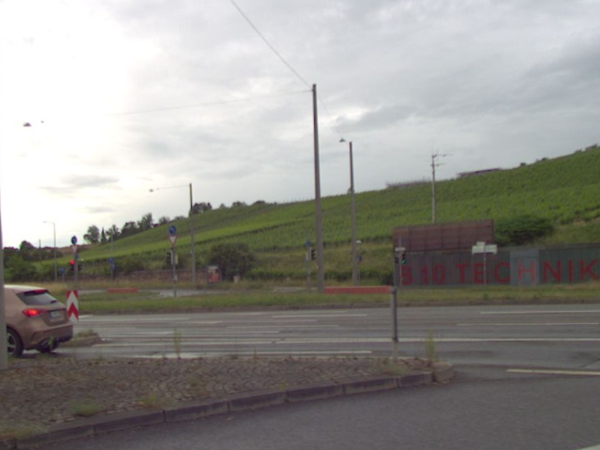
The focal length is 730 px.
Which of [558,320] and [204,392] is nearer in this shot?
[204,392]

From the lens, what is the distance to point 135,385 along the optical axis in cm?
850

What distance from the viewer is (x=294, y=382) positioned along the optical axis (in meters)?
8.68

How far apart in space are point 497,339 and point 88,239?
42443 mm

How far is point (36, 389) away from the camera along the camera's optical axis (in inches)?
325

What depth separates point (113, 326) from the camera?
71.1 feet

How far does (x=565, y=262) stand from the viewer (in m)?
55.5

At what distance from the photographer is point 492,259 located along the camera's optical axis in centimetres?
5893

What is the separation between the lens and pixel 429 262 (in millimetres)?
62181

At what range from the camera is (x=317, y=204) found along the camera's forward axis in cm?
4206

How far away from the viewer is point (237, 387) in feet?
27.1

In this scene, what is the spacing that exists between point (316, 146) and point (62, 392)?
3499 cm

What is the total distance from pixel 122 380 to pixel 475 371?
4.86 meters

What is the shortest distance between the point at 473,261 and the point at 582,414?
176ft

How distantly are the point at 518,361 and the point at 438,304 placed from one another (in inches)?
531

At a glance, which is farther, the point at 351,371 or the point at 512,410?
the point at 351,371

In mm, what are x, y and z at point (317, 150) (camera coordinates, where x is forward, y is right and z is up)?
(42385, 895, 4088)

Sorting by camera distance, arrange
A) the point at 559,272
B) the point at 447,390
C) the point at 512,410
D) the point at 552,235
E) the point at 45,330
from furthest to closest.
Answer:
1. the point at 552,235
2. the point at 559,272
3. the point at 45,330
4. the point at 447,390
5. the point at 512,410

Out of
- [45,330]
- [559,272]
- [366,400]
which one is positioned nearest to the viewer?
[366,400]

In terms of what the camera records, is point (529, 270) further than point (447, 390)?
Yes

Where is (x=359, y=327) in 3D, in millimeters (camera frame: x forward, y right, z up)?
(17740, 1404, -2429)

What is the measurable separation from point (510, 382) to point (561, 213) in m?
72.3

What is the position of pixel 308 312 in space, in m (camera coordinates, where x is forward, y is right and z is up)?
(24.24, 0.24, -2.84)
